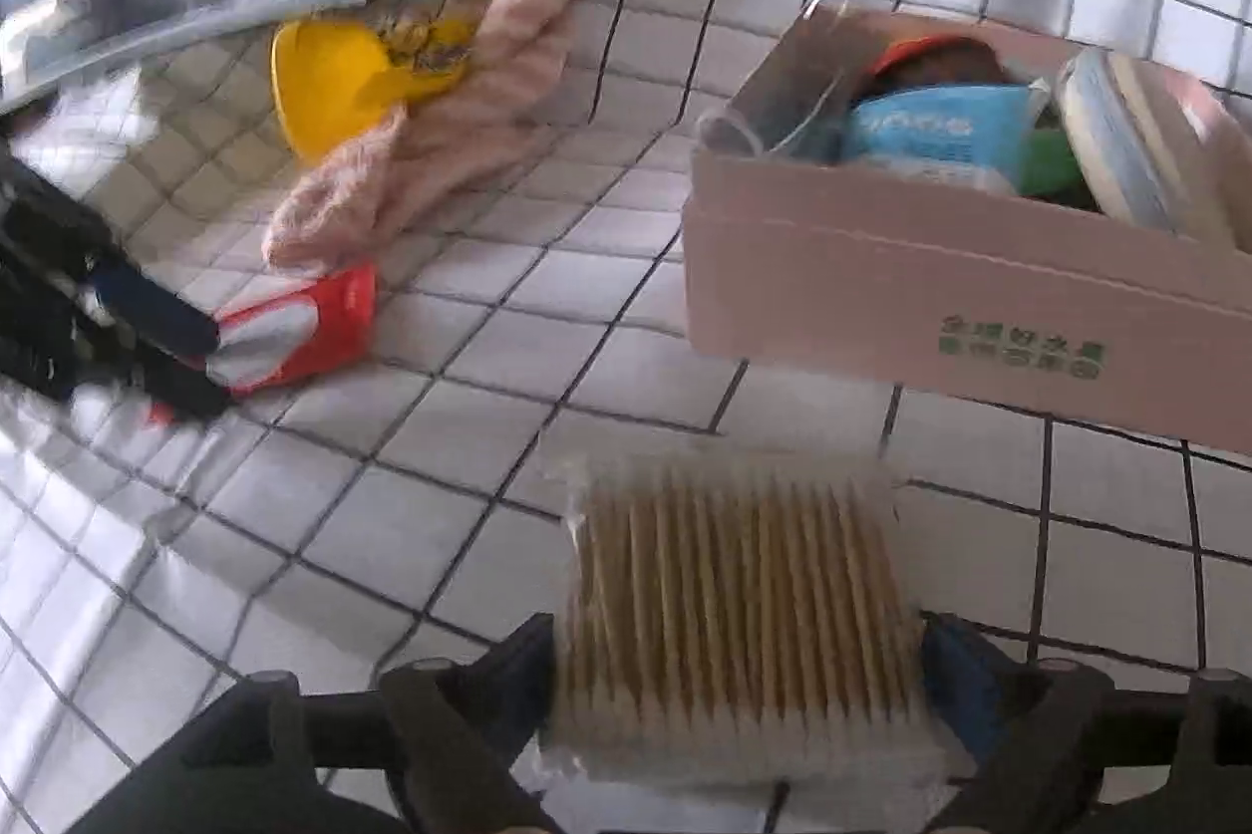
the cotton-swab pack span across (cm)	6.4
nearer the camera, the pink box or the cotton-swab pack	cotton-swab pack
